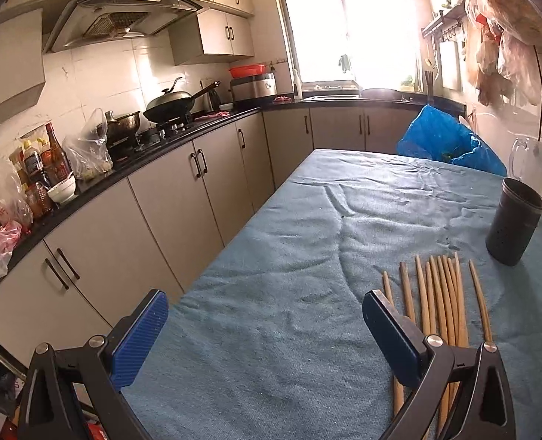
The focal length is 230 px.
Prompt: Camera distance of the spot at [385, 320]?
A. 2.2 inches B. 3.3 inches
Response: B. 3.3 inches

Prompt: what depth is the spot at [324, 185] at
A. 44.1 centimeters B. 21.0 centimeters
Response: A. 44.1 centimeters

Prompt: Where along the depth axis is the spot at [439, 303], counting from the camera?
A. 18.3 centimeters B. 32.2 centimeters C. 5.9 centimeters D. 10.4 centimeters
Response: A. 18.3 centimeters

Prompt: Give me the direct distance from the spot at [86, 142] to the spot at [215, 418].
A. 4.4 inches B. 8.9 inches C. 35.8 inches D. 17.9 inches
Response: C. 35.8 inches

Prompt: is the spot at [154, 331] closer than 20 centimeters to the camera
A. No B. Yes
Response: B. Yes

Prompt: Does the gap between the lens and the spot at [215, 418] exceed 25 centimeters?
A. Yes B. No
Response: B. No

